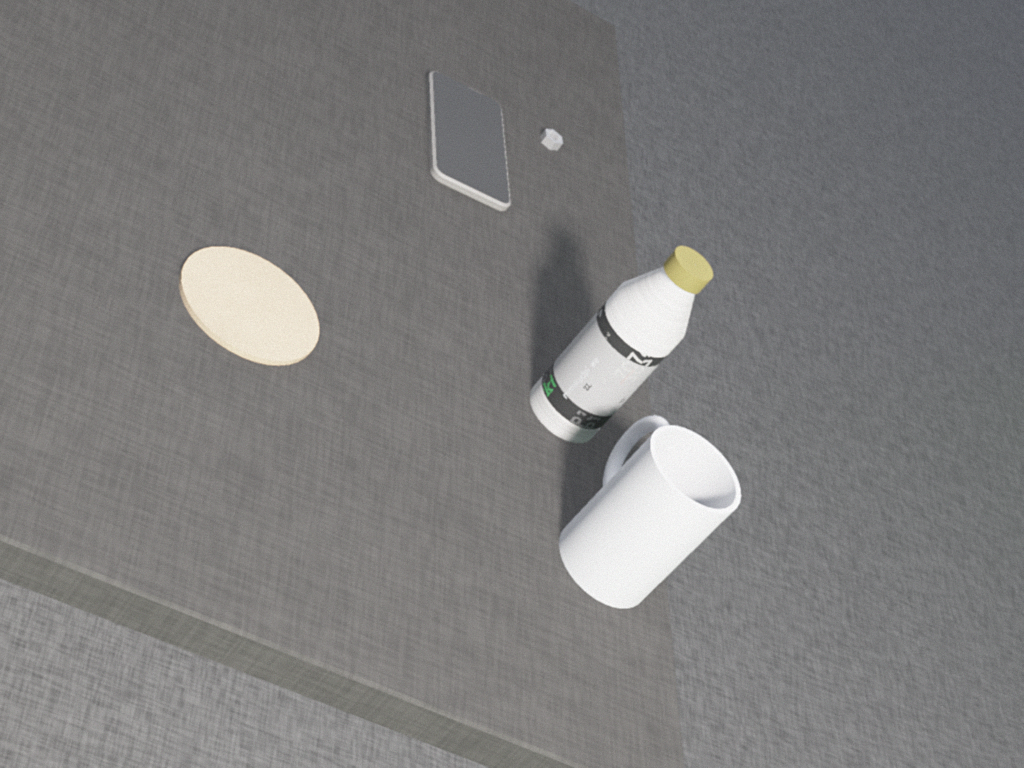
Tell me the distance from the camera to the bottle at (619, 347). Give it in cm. 115.1cm
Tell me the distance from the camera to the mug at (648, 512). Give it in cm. 106.3cm
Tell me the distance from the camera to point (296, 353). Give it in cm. 109.3cm
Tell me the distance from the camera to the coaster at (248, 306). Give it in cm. 109.7cm
